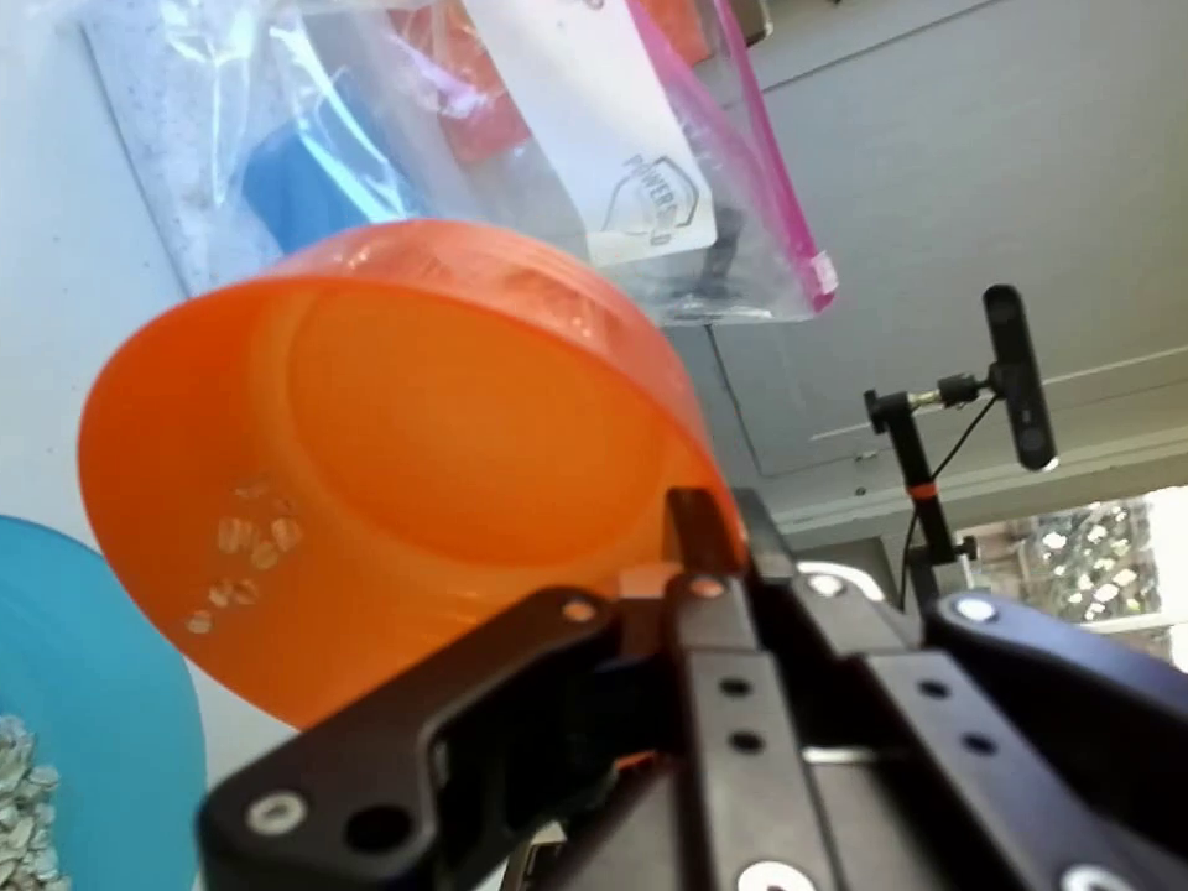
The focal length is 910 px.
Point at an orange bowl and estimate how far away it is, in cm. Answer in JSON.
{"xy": [474, 420], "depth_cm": 18.5}
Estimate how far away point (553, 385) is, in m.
0.178
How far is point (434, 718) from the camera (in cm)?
9.7
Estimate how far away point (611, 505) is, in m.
0.190
